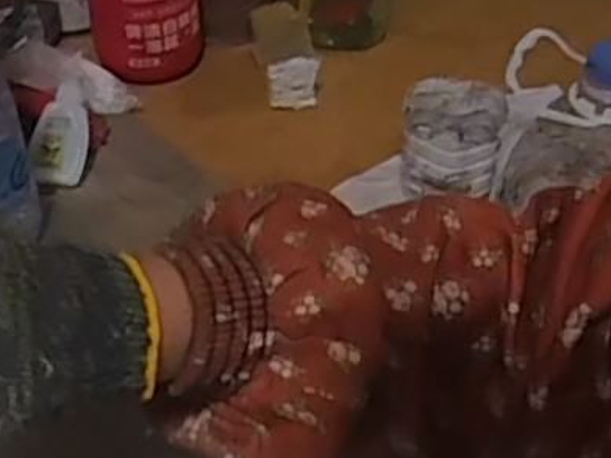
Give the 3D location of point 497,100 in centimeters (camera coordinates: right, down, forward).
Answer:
(13.1, -8.7, 66.0)

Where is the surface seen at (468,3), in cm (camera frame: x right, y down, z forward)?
(15.1, -20.9, 89.6)

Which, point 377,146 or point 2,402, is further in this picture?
point 377,146

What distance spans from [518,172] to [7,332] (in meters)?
0.439

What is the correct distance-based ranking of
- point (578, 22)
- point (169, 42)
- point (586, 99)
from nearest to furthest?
point (586, 99), point (169, 42), point (578, 22)

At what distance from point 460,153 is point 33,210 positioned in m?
0.277

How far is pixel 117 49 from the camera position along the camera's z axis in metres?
0.738

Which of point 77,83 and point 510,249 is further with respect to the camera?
point 77,83

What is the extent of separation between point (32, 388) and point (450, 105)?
46.9cm

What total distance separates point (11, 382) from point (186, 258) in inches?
2.68

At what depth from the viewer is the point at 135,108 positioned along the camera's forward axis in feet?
2.392

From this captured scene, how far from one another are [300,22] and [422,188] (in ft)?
0.682

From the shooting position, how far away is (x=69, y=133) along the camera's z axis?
0.657 metres

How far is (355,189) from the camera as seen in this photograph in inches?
27.14

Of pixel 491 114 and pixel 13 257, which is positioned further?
pixel 491 114

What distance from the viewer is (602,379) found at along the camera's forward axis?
31.8cm

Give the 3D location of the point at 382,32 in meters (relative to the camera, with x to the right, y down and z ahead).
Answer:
(0.064, -0.165, 0.807)

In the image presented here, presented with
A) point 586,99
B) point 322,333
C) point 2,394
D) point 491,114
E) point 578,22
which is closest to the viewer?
point 2,394

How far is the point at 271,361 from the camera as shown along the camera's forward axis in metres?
0.307

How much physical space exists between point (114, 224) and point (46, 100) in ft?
0.380

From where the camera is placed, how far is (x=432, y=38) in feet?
2.764

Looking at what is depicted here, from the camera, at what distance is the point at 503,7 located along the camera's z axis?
2.958 feet

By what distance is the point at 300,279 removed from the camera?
0.974 feet
